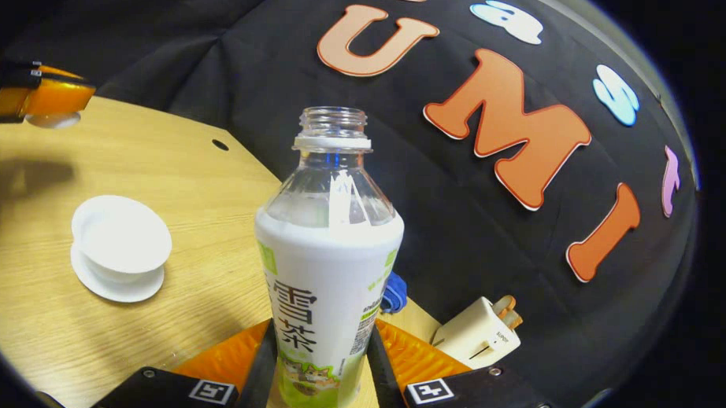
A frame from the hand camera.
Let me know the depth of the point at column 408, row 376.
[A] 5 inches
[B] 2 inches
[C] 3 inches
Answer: C
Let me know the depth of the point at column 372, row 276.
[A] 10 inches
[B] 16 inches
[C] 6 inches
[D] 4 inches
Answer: D
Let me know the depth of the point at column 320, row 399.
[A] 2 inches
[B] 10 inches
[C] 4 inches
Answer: C
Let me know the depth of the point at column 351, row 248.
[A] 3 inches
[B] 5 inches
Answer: A
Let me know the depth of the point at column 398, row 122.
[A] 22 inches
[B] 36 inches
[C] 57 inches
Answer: A
